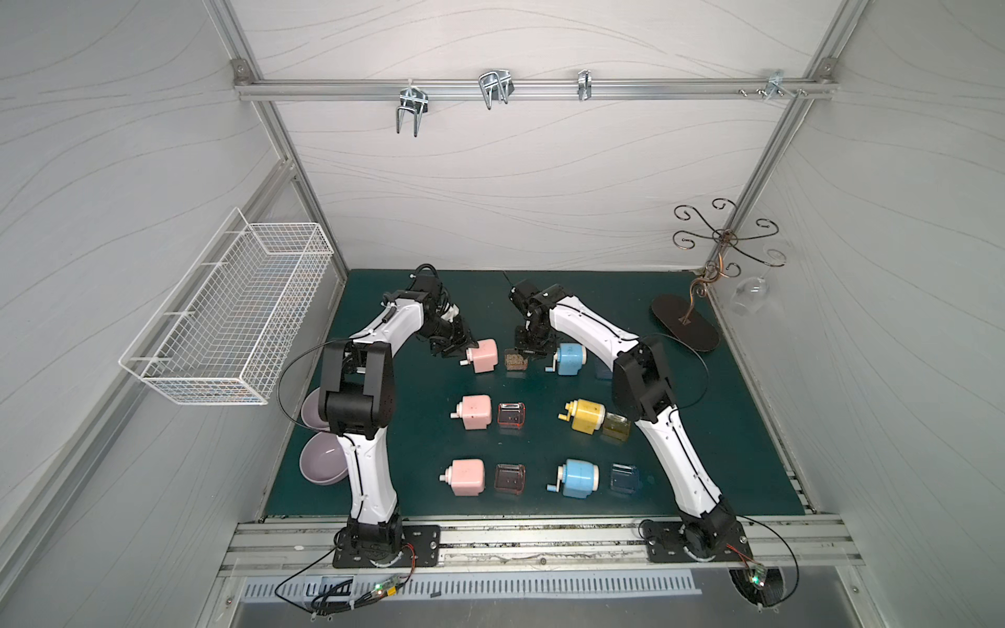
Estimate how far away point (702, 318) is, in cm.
109.7
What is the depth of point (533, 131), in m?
0.920
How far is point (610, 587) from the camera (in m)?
0.711
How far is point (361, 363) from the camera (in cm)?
58.3
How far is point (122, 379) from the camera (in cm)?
54.3
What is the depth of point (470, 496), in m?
0.803
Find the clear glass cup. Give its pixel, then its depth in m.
(748, 294), 0.895 m
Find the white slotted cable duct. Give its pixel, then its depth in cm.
(591, 584), 71.2 cm
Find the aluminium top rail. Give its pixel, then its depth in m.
(754, 88), 0.811 m
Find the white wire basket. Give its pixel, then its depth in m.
(226, 325), 0.706 m
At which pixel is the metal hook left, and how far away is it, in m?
(413, 100), 0.798 m
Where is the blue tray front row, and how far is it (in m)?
(623, 478), 0.838 m
